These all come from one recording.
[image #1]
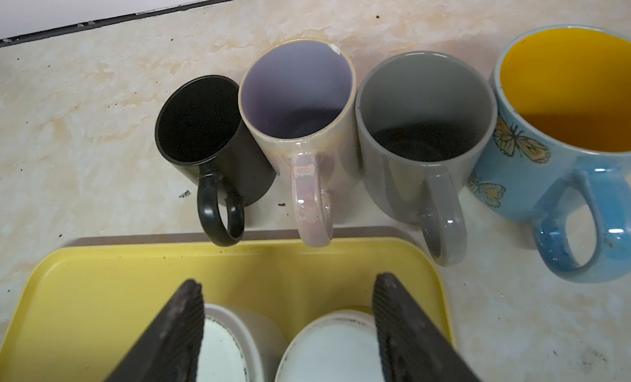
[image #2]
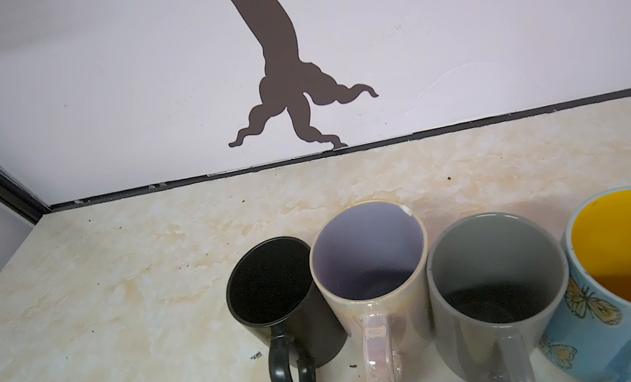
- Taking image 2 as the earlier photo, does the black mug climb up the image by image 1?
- Yes.
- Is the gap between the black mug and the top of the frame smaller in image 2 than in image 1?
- No.
